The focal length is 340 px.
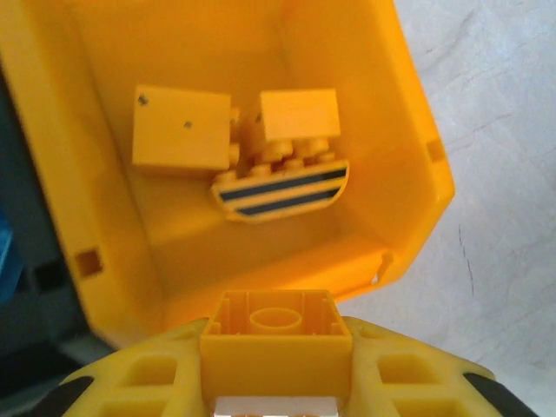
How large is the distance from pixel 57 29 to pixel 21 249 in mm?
81

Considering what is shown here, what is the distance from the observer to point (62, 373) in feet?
0.386

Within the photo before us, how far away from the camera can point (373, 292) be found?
19.6 centimetres

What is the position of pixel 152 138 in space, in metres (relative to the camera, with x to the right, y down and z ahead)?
(-0.048, -0.028, 0.136)

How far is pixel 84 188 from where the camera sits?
9.1 centimetres

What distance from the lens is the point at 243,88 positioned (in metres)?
0.175

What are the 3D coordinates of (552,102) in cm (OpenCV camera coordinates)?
(19.3, -7.3, 23.2)

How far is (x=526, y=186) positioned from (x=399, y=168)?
16.0cm

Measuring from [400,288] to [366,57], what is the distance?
0.135 metres

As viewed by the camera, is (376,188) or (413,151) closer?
(413,151)

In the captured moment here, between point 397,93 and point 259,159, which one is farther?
point 259,159

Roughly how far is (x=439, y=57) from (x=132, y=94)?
0.181m

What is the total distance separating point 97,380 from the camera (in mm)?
61

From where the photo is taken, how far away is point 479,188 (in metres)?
0.216

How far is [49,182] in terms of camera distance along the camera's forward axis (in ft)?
0.289

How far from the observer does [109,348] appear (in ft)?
0.323

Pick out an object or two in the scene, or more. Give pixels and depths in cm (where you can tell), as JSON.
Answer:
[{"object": "yellow brick", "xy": [276, 334]}, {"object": "yellow bin", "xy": [417, 156], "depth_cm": 11.6}]
